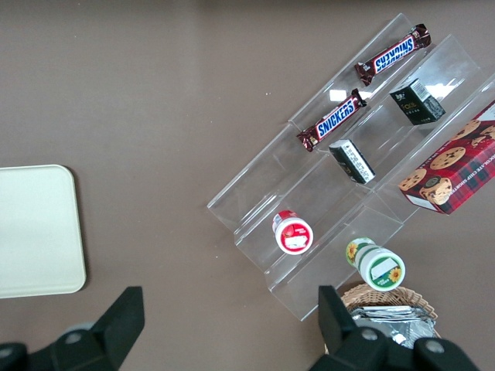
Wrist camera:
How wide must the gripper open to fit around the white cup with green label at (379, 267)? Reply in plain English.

My estimate is 1.9 in.

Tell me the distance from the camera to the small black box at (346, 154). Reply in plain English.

Roughly 17.7 in from the viewpoint.

